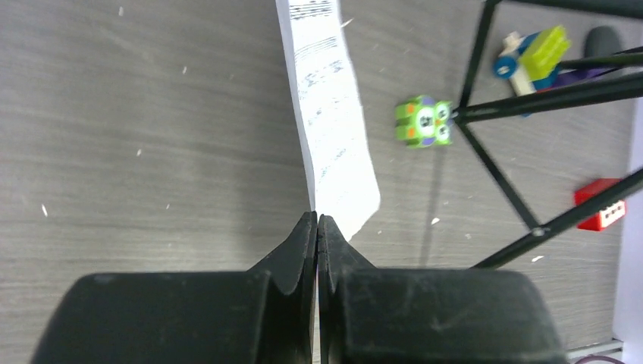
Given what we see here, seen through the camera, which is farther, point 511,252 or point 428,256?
point 428,256

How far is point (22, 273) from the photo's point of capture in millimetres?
211

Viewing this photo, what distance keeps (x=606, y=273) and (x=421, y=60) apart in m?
0.57

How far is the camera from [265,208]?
0.29 metres

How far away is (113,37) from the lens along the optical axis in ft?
0.76

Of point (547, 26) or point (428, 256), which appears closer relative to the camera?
point (428, 256)

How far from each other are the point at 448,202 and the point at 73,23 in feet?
1.29

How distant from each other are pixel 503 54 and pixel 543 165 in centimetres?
18.9

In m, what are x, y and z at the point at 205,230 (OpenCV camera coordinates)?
(-0.094, 0.038, 0.265)

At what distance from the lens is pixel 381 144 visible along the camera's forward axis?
34.8 centimetres

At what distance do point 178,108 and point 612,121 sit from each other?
29.12 inches

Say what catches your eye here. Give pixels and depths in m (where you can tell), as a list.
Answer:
- tripod legs (494,174): 0.321 m
- small red keypad (591,191)

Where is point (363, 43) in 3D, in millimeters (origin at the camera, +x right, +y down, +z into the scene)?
(43, -144, 334)

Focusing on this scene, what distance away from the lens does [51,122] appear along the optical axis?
216 mm

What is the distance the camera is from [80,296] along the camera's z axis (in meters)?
0.03

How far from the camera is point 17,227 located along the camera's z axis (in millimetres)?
210

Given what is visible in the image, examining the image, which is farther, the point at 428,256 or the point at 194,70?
the point at 428,256

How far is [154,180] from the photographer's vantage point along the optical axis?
0.25 meters
